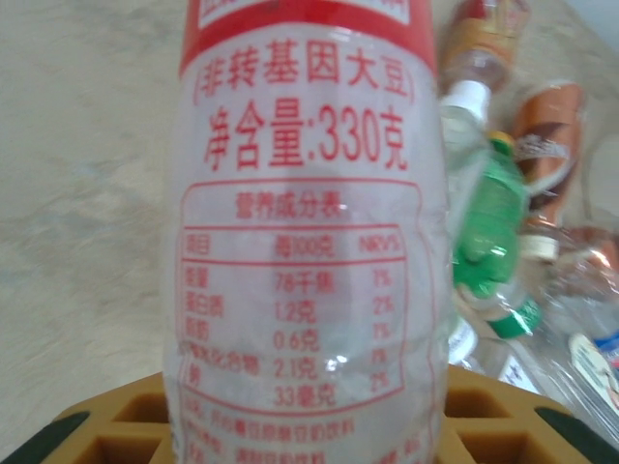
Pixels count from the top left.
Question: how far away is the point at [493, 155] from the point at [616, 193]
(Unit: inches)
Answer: around 8.6 inches

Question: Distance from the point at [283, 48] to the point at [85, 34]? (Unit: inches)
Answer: around 8.8 inches

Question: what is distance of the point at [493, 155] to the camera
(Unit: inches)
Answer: around 11.8 inches

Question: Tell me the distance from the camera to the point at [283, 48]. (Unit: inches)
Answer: around 2.2 inches

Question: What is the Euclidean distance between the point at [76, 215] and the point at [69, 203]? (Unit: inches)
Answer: around 0.3 inches

